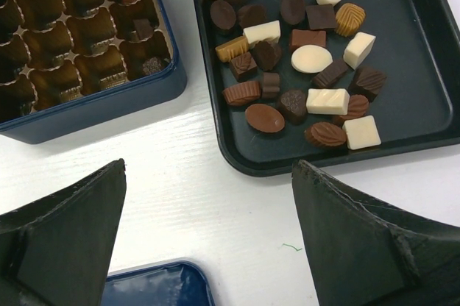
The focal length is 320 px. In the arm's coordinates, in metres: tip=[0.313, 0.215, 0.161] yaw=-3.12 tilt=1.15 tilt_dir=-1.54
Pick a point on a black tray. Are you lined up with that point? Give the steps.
Black tray: pixel (427, 109)
Where the gripper would land, going straight down: (215, 191)
Gap right in the picture ≈ 0.205 m
Gap up in the picture ≈ 0.076 m
Picture right, in the arm's axes = (cos(yaw), sin(yaw)) = (cos(-3.12), sin(-3.12)) = (-1.000, -0.022)
Picture up, in the arm's axes = (-sin(yaw), cos(yaw)) = (0.022, -1.000)
Move = gap right × picture right + gap up × picture up = 0.205 × (-1.000, -0.022) + 0.076 × (0.022, -1.000) = (-0.203, -0.081) m
Goal = tip + move = (0.313, 0.215) + (-0.203, -0.081) = (0.110, 0.134) m
Length of the move = √((-0.203)² + (-0.081)²) = 0.219 m
Lined up (within 0.02 m)? 0.219 ≥ 0.02, so no
